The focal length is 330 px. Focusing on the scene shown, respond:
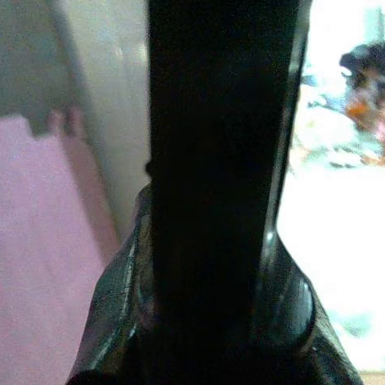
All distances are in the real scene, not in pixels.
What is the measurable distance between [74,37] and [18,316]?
0.609m

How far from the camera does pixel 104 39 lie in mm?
736

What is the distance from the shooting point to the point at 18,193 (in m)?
0.448

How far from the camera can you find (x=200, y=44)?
0.053 meters

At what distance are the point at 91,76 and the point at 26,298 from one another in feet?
1.786

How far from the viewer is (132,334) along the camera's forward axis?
56mm

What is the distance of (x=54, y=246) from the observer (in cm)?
51.0

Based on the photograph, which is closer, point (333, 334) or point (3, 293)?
point (333, 334)

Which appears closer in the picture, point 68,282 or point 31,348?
point 31,348

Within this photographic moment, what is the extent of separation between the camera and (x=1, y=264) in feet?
1.287

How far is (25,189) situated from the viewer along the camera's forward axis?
0.464m

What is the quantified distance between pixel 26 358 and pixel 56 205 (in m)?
0.234

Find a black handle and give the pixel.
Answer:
(222, 160)

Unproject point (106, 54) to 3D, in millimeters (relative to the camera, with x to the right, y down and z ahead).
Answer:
(-201, -323, 747)

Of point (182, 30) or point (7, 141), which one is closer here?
point (182, 30)

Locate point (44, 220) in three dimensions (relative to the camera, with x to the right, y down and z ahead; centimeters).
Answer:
(-23.1, 4.3, 49.7)

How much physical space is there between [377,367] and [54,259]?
998 millimetres

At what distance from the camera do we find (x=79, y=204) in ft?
2.043
